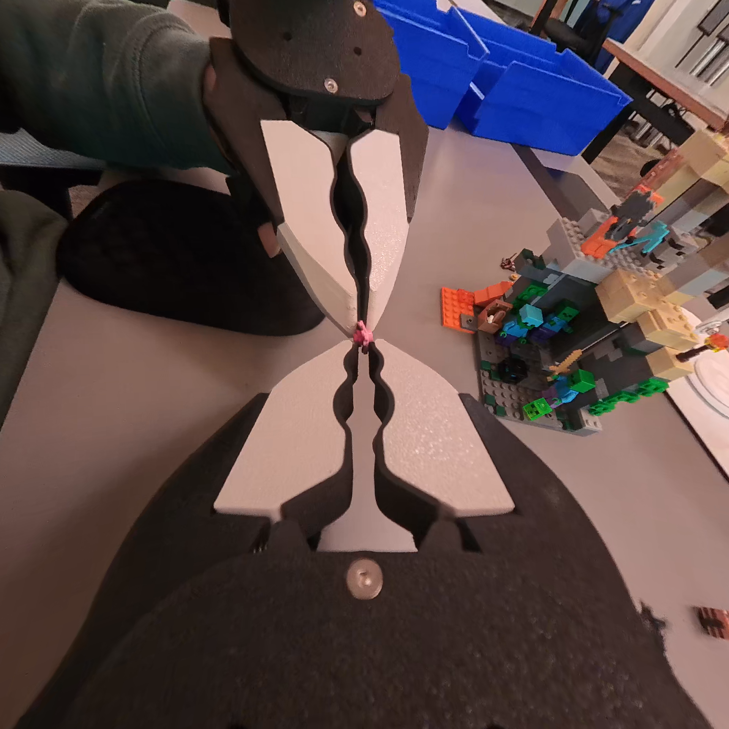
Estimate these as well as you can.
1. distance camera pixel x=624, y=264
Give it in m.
0.218m
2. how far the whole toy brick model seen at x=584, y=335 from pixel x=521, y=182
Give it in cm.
36.6cm
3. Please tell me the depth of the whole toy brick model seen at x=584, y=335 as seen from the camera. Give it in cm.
24.6cm
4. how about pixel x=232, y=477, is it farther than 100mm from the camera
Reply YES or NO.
NO
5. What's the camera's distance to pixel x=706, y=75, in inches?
128.7in
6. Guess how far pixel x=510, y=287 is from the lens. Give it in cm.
27.1cm
